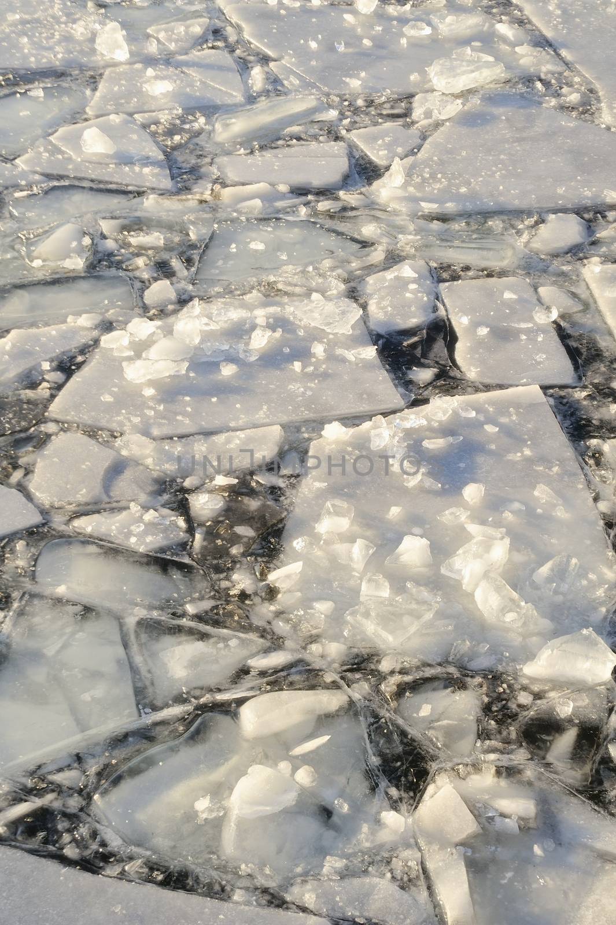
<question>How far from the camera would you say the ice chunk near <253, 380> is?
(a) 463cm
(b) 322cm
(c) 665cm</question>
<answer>a</answer>
